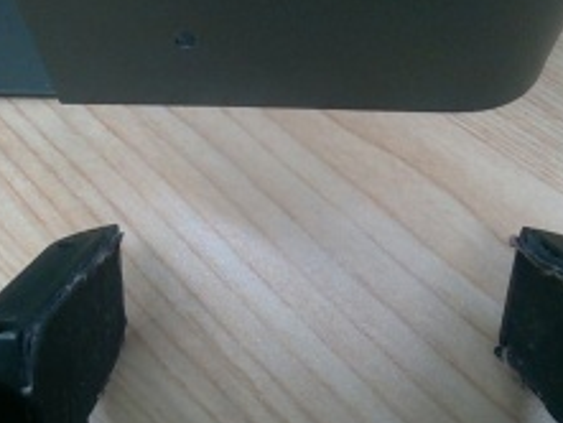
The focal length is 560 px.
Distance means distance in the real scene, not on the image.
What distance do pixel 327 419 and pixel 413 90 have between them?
7.4cm

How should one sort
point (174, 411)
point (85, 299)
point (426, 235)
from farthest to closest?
point (426, 235) > point (174, 411) > point (85, 299)

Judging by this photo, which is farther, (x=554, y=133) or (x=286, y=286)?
(x=554, y=133)

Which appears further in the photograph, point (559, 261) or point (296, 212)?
point (296, 212)

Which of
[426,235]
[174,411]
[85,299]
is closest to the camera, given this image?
[85,299]

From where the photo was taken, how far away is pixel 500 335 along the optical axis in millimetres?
103

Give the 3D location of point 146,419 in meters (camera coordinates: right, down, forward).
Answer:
(-0.024, 0.037, 0.095)

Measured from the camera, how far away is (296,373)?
0.328 feet

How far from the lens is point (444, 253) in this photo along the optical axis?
11.4 cm

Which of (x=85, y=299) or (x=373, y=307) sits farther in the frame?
(x=373, y=307)

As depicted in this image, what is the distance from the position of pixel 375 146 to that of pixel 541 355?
0.060m

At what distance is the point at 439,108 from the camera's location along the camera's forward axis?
13.2 cm

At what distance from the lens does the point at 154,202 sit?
11.8 centimetres

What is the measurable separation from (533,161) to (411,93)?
1.23 inches

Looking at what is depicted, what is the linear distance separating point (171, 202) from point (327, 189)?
0.034 metres

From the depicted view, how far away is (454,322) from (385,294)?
1.4 centimetres

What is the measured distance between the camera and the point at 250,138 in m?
0.128

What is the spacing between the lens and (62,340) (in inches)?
2.46

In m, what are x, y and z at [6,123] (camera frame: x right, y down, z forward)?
(-0.065, -0.021, 0.128)

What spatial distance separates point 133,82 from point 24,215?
0.124 feet

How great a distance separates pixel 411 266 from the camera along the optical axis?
0.112 m

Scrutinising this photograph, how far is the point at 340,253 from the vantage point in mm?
113

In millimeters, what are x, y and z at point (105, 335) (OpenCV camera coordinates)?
(-26, 18, 81)
